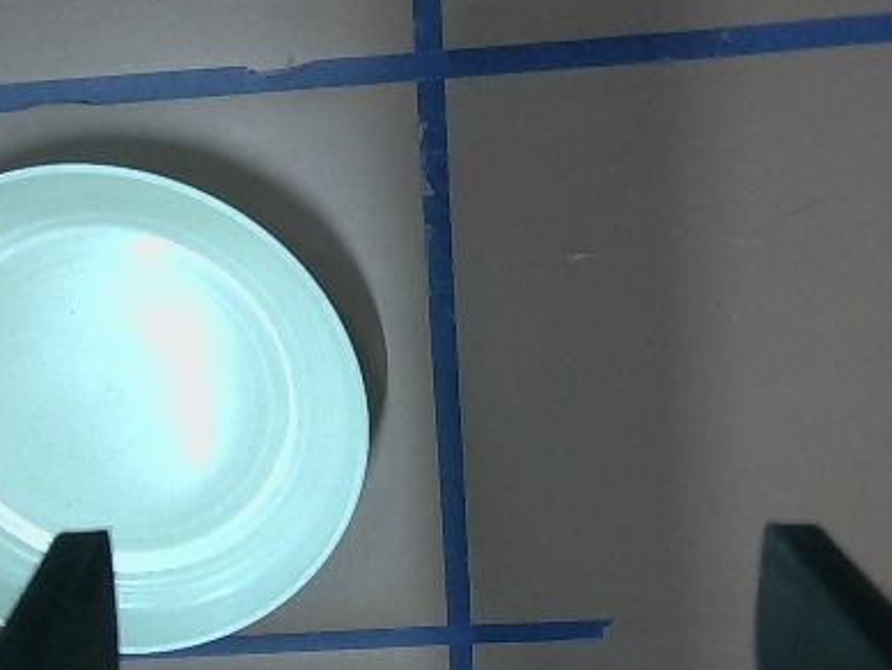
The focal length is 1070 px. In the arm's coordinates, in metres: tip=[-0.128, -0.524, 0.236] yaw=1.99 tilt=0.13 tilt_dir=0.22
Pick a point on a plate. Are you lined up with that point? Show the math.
Plate: at (81, 347)
Spot straight below the gripper: (418, 187)
Gap right in the picture ≈ -0.127 m
Gap up in the picture ≈ -0.059 m
Picture right, in the arm's axes = (cos(yaw), sin(yaw)) = (cos(1.99), sin(1.99)) = (-0.407, 0.913)
Picture up, in the arm's axes = (-sin(yaw), cos(yaw)) = (-0.913, -0.407)
Move = gap right * picture right + gap up * picture up = -0.127 * (-0.407, 0.913) + (-0.059) * (-0.913, -0.407) = (0.106, -0.092) m
Target = tip + move = (-0.128, -0.524) + (0.106, -0.092) = (-0.022, -0.616) m
Length of the move = sqrt(0.106^2 + (-0.092)^2) = 0.140 m
Lined up (within 0.02 m)? 0.140 >= 0.02, so no
